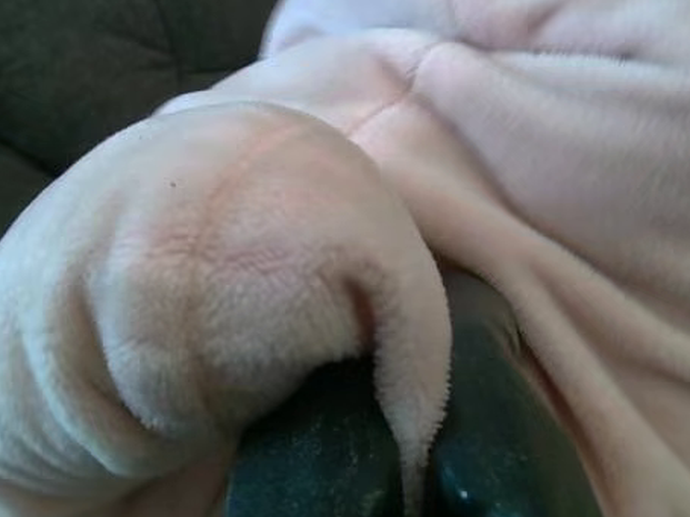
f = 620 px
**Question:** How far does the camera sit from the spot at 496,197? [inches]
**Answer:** 3.7 in

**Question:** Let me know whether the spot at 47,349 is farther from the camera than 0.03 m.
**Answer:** yes

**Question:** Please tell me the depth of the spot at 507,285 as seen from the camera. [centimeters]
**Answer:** 8.8 cm

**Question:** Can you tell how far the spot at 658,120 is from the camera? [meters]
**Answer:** 0.075 m

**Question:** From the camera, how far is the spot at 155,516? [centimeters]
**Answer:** 10.1 cm

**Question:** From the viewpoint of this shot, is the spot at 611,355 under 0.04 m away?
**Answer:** no

